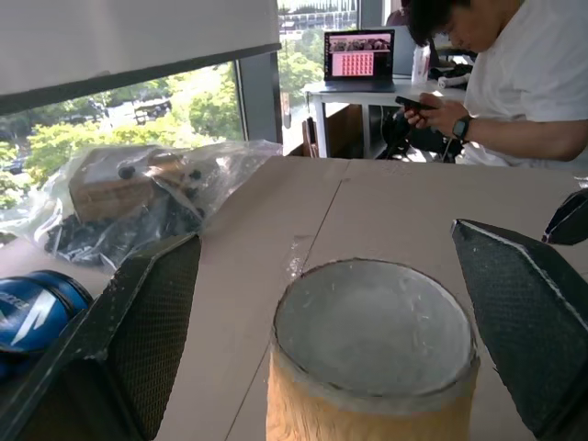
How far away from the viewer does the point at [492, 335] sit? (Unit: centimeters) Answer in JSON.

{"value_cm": 8.2}

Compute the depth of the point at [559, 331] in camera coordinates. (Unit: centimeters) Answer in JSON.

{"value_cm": 6.1}

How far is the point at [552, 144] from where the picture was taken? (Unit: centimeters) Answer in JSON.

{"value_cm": 81.9}

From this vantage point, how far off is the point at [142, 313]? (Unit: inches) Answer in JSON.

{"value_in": 2.6}

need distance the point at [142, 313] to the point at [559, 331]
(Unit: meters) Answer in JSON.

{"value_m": 0.073}

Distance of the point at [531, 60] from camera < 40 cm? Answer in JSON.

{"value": false}

